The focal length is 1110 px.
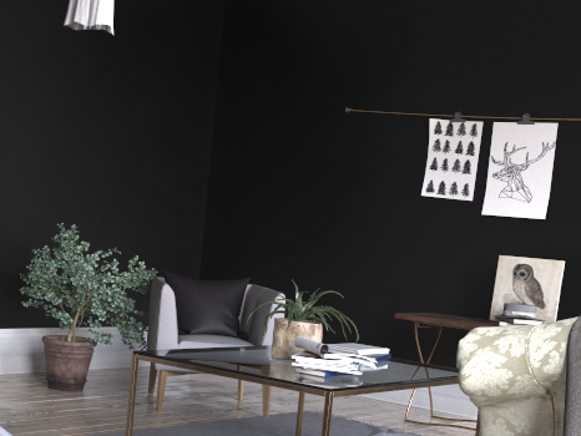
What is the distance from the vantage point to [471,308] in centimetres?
799

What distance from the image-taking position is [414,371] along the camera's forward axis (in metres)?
5.38

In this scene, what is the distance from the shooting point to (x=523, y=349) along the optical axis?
3.18 meters

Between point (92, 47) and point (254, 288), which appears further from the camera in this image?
point (92, 47)

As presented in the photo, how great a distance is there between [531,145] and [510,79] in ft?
1.62

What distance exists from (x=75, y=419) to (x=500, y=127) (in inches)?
144

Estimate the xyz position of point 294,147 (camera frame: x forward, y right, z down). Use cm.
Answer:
(894, 3, -55)

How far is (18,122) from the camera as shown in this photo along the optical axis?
7.66 meters

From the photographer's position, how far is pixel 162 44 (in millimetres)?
8845

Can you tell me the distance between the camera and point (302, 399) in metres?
6.23

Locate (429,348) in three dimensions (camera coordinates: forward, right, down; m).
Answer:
(8.15, 1.00, 0.95)

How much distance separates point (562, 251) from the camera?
301 inches

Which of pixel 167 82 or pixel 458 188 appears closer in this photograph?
pixel 458 188

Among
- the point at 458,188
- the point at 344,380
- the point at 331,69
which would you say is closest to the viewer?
the point at 344,380

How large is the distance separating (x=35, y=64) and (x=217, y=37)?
206cm

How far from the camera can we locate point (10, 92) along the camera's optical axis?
24.9ft

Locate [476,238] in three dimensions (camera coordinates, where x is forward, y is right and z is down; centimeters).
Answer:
(801, 130, 15)

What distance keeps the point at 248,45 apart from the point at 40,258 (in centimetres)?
290

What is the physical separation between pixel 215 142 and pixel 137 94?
3.27ft

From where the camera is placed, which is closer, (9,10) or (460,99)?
(9,10)

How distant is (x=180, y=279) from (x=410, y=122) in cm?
223

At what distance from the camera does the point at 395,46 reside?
849cm

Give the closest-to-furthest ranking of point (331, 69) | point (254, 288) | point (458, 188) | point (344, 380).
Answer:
point (344, 380)
point (254, 288)
point (458, 188)
point (331, 69)
